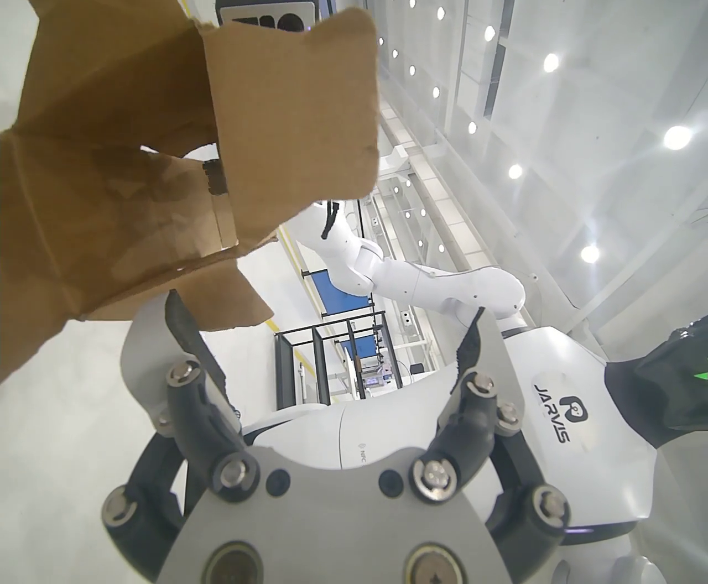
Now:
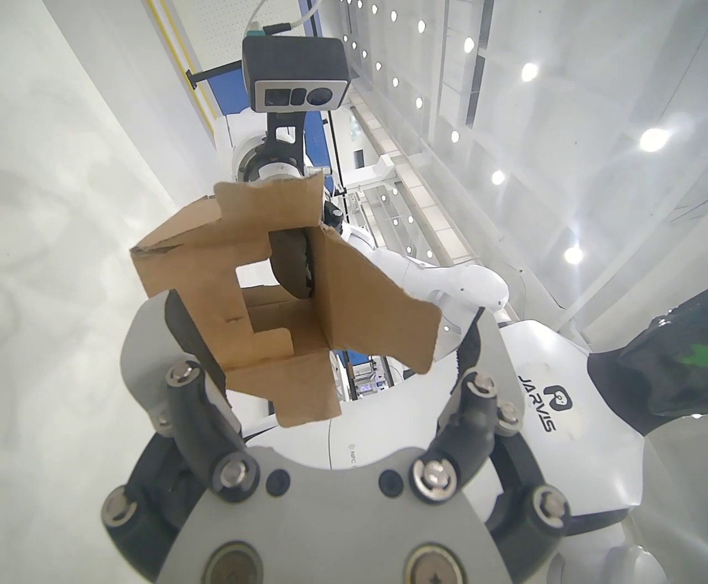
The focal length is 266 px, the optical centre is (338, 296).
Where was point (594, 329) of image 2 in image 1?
[608, 330]
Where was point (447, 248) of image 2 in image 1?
[459, 242]
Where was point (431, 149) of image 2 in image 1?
[447, 140]
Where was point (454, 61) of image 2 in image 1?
[473, 50]
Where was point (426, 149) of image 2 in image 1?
[441, 140]
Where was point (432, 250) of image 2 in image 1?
[444, 244]
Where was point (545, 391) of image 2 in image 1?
[561, 402]
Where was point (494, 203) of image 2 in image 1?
[510, 198]
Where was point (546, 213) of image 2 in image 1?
[563, 209]
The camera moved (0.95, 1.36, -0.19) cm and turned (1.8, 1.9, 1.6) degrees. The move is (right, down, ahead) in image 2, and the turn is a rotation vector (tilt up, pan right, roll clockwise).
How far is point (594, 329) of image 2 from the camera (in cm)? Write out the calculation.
Same point in image 1: (608, 330)
Lens distortion: too large to triangulate
Estimated depth ~ 369.4 cm
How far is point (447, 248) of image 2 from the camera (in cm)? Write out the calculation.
Same point in image 1: (459, 242)
Lens distortion: small
Corrected for the turn = (459, 242) rotated by (-1.8, -1.9, -1.6) degrees = (446, 248)
Disparity in x = 446 - 447 = -1 px, too small to triangulate
Estimated depth ~ 547.5 cm
